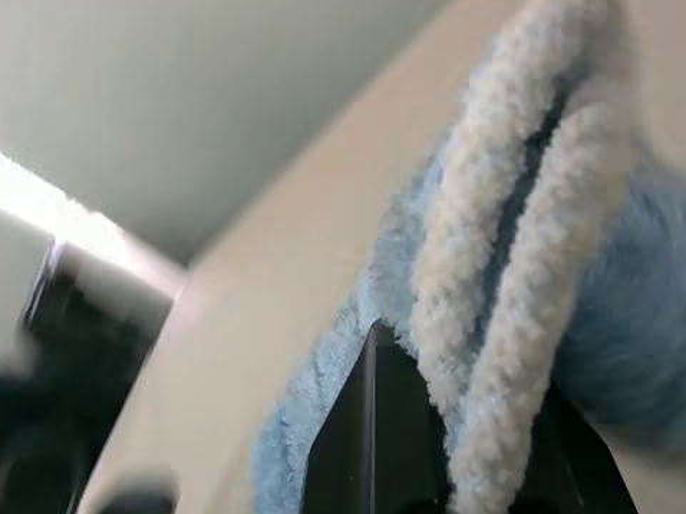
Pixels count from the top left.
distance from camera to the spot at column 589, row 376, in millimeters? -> 71 millimeters
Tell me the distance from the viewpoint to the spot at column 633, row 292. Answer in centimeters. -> 7.1 centimeters
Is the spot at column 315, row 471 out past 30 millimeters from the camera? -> Yes
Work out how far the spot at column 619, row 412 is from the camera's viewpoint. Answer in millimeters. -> 74 millimeters
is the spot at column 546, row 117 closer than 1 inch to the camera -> No
